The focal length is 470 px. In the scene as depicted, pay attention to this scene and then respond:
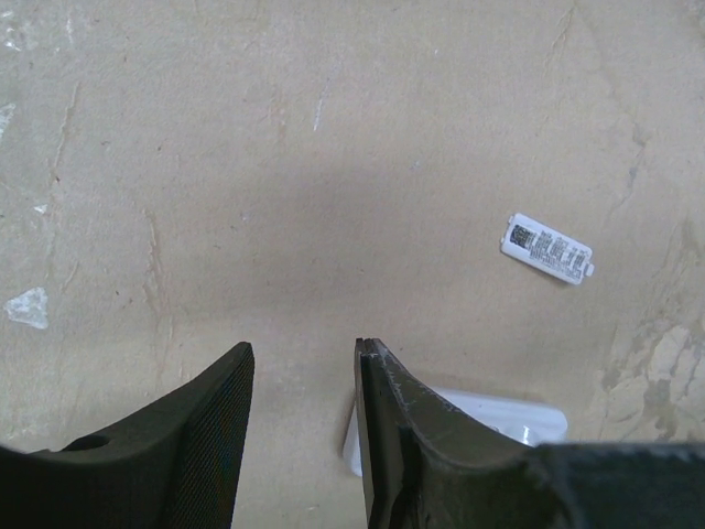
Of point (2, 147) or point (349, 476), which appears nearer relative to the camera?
point (2, 147)

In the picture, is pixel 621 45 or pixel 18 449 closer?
pixel 18 449

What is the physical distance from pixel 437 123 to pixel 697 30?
0.655 ft

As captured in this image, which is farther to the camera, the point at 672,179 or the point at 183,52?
the point at 672,179

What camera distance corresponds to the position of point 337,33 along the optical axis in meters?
0.226

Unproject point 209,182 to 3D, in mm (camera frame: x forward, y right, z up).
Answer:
(211, -64, 37)

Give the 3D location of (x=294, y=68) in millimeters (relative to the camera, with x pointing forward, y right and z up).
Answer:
(220, -27, 91)

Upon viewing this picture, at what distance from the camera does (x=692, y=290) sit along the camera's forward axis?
12.86 inches

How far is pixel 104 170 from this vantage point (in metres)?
0.196

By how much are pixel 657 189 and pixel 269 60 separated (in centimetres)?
25.4

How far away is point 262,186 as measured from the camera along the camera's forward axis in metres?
0.220

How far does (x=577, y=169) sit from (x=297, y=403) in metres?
0.209

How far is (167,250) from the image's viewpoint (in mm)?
207

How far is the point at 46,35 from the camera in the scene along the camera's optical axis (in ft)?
0.606

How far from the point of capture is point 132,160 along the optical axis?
0.654 ft

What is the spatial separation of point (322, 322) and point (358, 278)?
2.9 cm

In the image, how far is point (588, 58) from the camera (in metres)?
0.279
